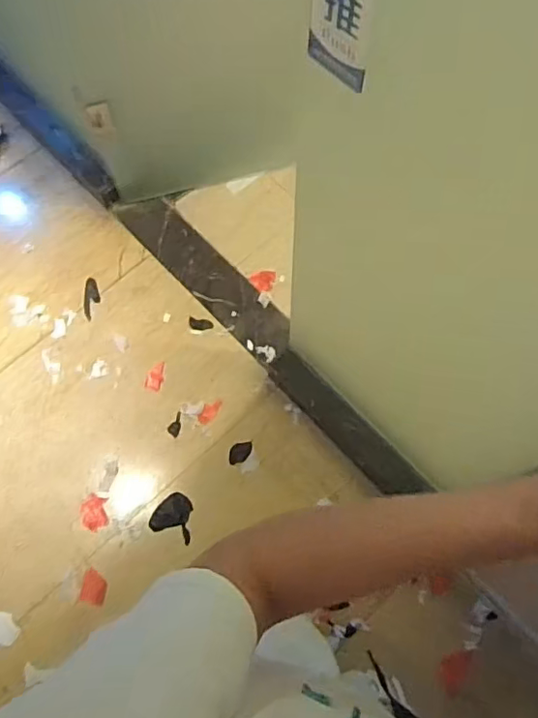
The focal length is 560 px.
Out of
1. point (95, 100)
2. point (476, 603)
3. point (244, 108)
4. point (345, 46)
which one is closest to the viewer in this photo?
point (345, 46)

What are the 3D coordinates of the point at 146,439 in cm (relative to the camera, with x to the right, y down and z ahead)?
(-31.6, 20.9, 144.6)

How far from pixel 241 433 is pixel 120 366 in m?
0.38

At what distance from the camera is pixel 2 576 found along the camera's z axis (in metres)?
1.28

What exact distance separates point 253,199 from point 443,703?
4.605 feet

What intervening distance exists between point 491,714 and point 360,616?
33.0 cm

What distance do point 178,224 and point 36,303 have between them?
471 mm

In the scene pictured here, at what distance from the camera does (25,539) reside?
1.32 meters

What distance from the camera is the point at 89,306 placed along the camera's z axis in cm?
157.5

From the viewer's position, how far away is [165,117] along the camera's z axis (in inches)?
61.83

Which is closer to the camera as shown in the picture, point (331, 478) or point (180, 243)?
point (331, 478)

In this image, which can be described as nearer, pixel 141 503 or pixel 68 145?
pixel 141 503

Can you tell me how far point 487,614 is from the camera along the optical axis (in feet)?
4.19

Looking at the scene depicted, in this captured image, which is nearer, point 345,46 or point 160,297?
point 345,46

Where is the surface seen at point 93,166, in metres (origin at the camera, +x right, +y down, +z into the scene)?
(-0.496, -0.542, 1.580)

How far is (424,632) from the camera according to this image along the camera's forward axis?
131.1cm

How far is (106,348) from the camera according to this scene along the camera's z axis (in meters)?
1.53

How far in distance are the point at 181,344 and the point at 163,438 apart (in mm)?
266

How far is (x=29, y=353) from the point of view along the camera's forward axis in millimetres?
1534

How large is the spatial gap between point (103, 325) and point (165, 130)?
0.58 meters

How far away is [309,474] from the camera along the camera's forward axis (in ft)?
4.57

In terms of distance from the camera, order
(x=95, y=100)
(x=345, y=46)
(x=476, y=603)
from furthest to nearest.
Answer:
(x=95, y=100) → (x=476, y=603) → (x=345, y=46)

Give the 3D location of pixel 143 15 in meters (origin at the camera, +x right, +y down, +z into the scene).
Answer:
(-0.312, -0.853, 1.392)
